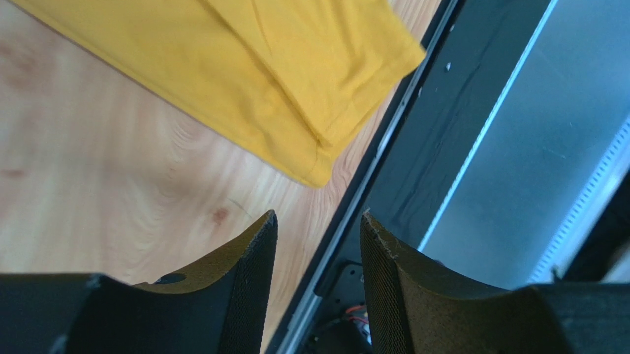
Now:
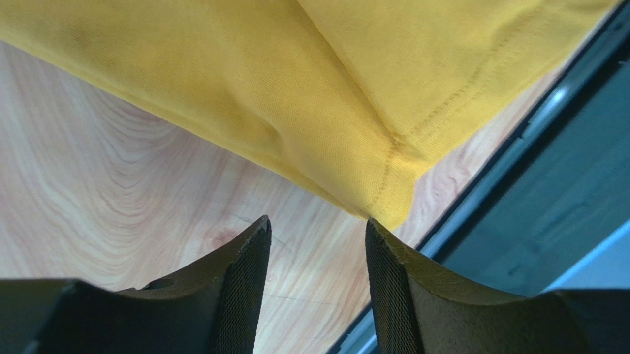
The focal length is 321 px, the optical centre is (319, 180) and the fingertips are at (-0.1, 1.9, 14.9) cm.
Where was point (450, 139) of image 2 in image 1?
[341, 135]
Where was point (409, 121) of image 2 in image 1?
[322, 126]
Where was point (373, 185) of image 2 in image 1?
[310, 162]
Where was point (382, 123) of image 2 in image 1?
[310, 129]
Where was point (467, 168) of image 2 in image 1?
[349, 171]
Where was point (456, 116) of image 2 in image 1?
[341, 124]
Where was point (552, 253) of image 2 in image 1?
[408, 227]
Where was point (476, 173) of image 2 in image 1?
[354, 174]
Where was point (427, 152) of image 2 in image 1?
[332, 142]
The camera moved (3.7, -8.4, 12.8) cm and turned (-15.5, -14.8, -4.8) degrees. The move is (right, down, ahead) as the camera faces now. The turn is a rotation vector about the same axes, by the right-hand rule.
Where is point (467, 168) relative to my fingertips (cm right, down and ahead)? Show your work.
Match in image 1: (349, 171)
Lens distortion: small
Without the rotation = (349, 171) rotated by (15.5, 14.8, 4.8) degrees = (445, 84)
Disparity in y = 84 - 168 = -84 px
Pixels from centre = 84 - 180 = -96 px
Depth = (focal length * move down - pixels from centre * move ahead) / disparity = (321 * (-8.4) - (-96) * 12.8) / (-84) = (-2696.4 - (-1228.8)) / (-84) = -1467.6 / (-84) = 17.5 cm
Right of the camera = (x - centre x) * depth / focal length = (467 - 319) * 17.5 / 321 = 8.1 cm
Down from the camera = (y - centre y) * depth / focal length = (168 - 180) * 17.5 / 321 = -0.7 cm
Offset = (right, down, depth) - fingertips = (8.1, -0.7, 17.5) - (-0.1, 1.9, 14.9) = (8.2, -2.6, 2.6) cm
Between the fingers? no
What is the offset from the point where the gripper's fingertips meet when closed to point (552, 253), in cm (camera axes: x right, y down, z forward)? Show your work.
Match in image 1: (408, 227)
Lens distortion: small
Without the rotation = (408, 227) rotated by (15.5, 14.8, 4.8) degrees = (505, 151)
Disparity in y = 151 - 253 = -102 px
Pixels from centre = 151 - 180 = -29 px
Depth = (focal length * move down - pixels from centre * move ahead) / disparity = (321 * (-8.4) - (-29) * 12.8) / (-102) = (-2696.4 - (-371.2)) / (-102) = -2325.2 / (-102) = 22.8 cm
Right of the camera: about 16.8 cm
Down from the camera: about 5.3 cm
Offset = (right, down, depth) - fingertips = (16.8, 5.3, 22.8) - (-0.1, 1.9, 14.9) = (16.9, 3.4, 7.9) cm
Between the fingers? no
